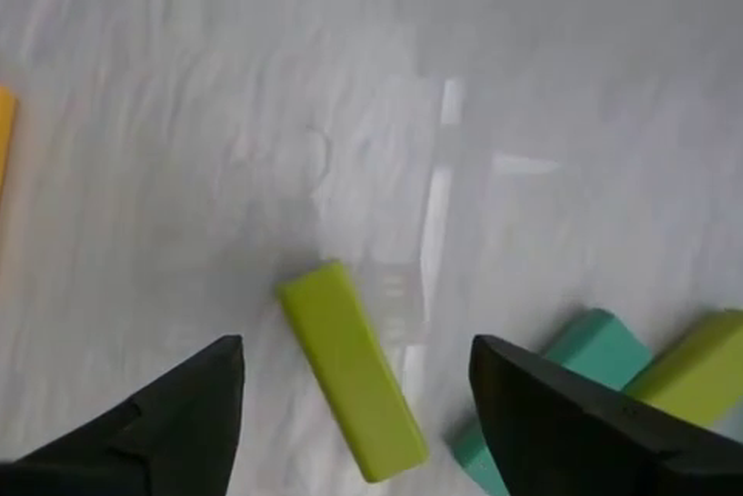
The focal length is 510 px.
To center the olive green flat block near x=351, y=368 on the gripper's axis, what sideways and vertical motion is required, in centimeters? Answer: It's 0.6cm right and 3.3cm down.
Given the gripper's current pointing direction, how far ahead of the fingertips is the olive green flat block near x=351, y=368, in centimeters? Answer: Roughly 5.4cm ahead of the tips.
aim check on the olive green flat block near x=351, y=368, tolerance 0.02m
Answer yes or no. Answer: no
